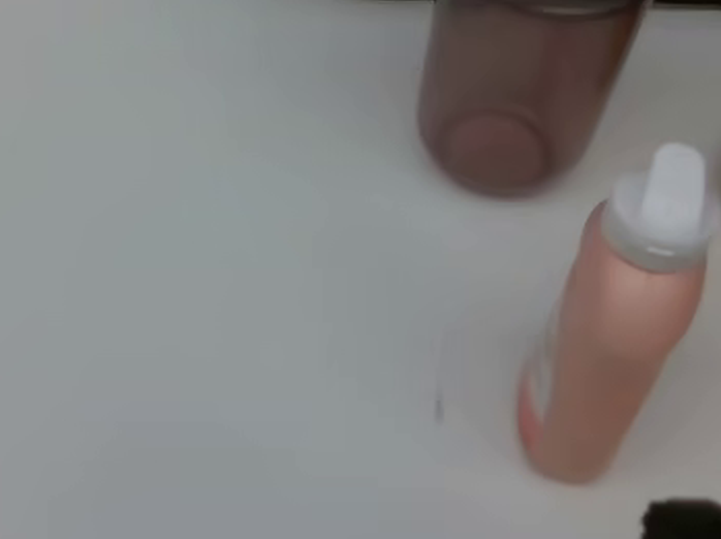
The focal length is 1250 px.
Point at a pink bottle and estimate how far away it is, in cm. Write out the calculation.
Pixel: (631, 296)
Edges: (565, 289), (679, 337)
Span in pixels = √((679 − 565)² + (337 − 289)²) = 124 px
True span ≈ 3.2 cm
Distance = focal length × true span ÷ span in pixels = 1250 × 3.2 ÷ 124 = 32.3 cm
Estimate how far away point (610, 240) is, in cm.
33.3
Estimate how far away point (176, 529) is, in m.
0.395
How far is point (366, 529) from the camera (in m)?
0.395
